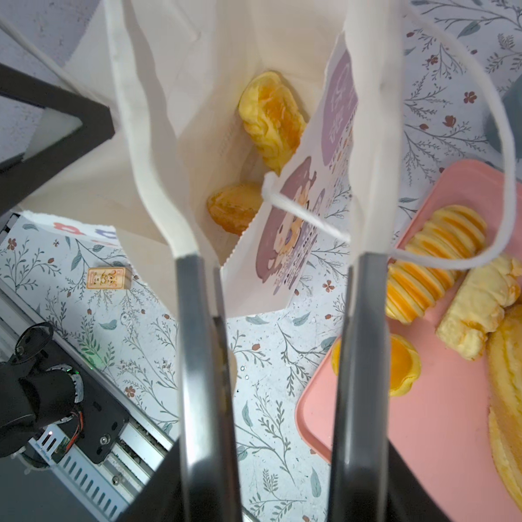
- In pixel coordinates with the origin at the top-left and y increasing downward, which has the larger y value: the ridged yellow loaf at (271, 117) or the striped loaf at (434, 253)?
A. the striped loaf B. the ridged yellow loaf
- A
- If the hand sits mid-frame, which side of it, left or right, has more room to spare because of the striped loaf at (434, 253)?
A. right B. left
- B
- Would rotating the camera to the right push the striped loaf at (434, 253) further from the centre of view?
A. yes B. no
- B
- To group a napkin with the pale roll at (474, 307), which side of the photo, left or right, should it be placed on?
A. right B. left
- A
